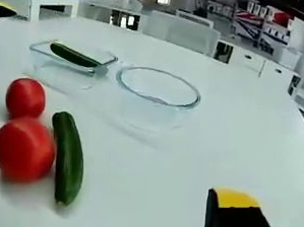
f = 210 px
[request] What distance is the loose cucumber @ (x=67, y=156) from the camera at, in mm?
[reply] 238
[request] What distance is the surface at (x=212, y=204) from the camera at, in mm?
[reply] 102
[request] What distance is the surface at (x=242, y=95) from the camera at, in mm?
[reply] 715
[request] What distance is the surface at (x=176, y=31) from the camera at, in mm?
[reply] 1196
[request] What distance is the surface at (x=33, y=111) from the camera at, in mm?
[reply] 294
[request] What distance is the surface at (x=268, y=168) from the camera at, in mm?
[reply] 384
